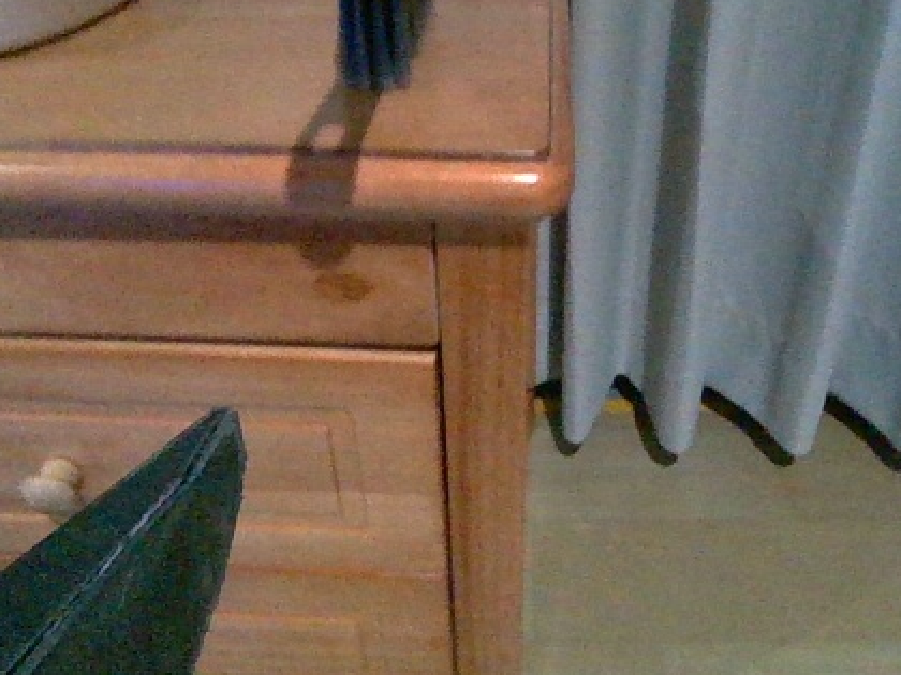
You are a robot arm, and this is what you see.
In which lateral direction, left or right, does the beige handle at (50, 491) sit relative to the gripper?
Left.
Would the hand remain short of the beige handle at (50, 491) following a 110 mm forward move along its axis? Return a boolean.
True
